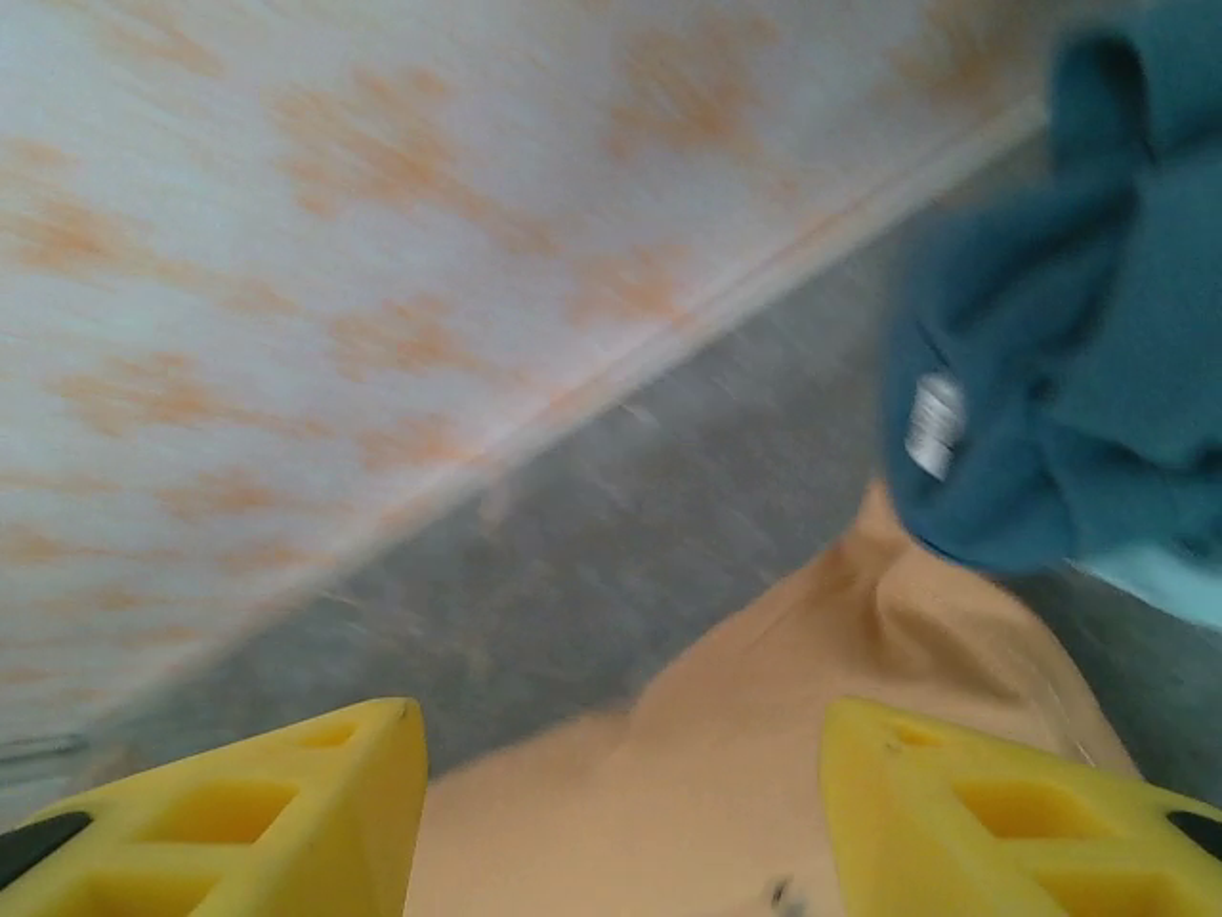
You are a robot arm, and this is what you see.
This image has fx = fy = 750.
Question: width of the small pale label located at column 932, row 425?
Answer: 11 millimeters.

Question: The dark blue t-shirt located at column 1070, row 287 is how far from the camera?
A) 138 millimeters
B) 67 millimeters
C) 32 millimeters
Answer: A

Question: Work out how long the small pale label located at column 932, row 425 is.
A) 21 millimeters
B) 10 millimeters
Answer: A

